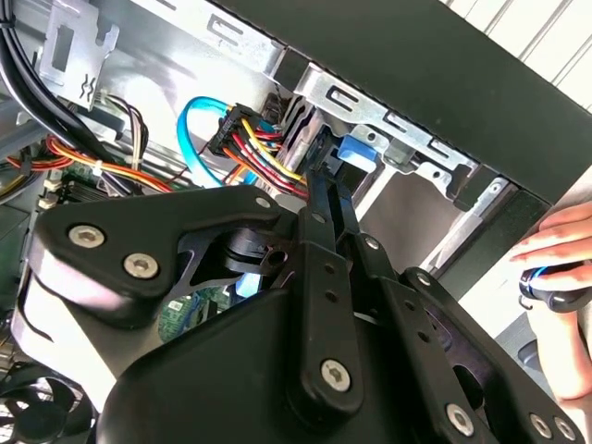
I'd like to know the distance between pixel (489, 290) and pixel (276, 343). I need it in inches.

approximately 16.0 inches

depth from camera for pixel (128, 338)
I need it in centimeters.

approximately 6.9 centimeters

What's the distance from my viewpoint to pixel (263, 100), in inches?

approximately 11.7 inches

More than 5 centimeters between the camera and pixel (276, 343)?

yes

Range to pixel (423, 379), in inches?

approximately 2.8 inches

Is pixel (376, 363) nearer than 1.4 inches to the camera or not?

no

